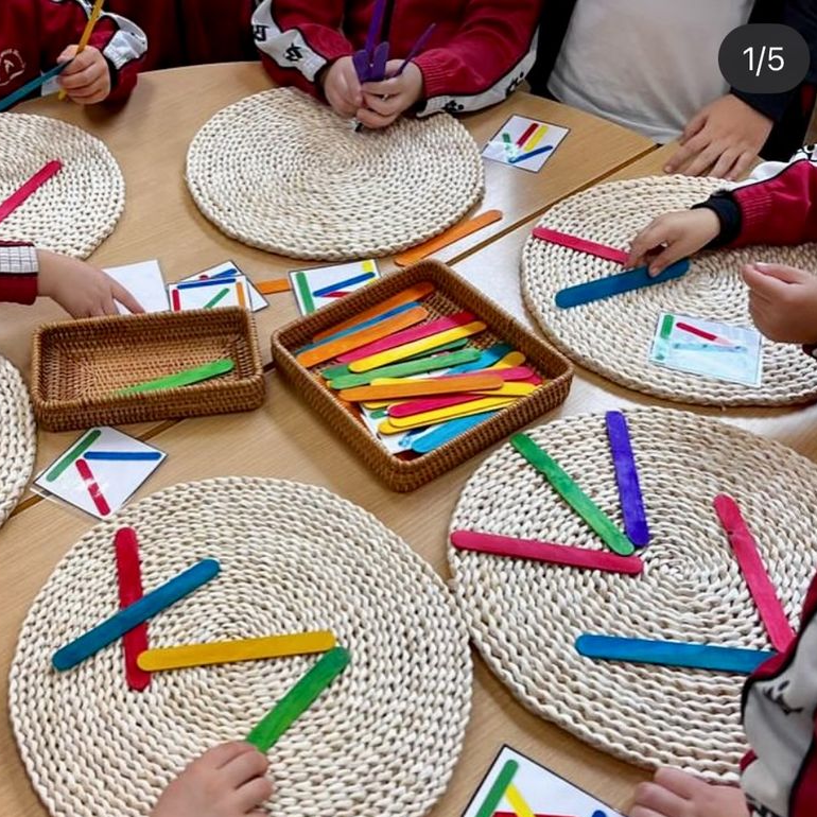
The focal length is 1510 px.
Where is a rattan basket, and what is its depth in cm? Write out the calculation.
Location: (438, 308)
Edge pixels: (277, 365), (570, 378)
Apparent size = √((570 - 277)² + (378 - 365)²) = 293 px
True size ≈ 25.3 cm
Distance from the camera = focal length · true size / apparent size = 1510 · 25.3 / 293 = 130.4 cm
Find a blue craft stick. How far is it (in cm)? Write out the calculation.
Location: (671, 653)
Edge pixels: (575, 644), (768, 659)
Apparent size = √((768 - 575)² + (659 - 644)²) = 194 px
True size ≈ 14.4 cm
Distance from the camera = focal length · true size / apparent size = 1510 · 14.4 / 194 = 112.1 cm
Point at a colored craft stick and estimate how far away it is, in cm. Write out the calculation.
Location: (545, 552)
Edge pixels: (450, 537), (643, 567)
Apparent size = √((643 - 450)² + (567 - 537)²) = 195 px
True size ≈ 15.3 cm
Distance from the camera = focal length · true size / apparent size = 1510 · 15.3 / 195 = 118.5 cm
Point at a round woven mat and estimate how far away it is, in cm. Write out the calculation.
Location: (208, 707)
Edge pixels: (11, 678), (469, 675)
Apparent size = √((469 - 11)² + (678 - 675)²) = 458 px
True size ≈ 34.0 cm
Distance from the camera = focal length · true size / apparent size = 1510 · 34.0 / 458 = 112.1 cm
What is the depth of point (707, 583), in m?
1.163
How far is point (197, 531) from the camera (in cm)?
121.5
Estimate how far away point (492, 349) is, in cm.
134.2
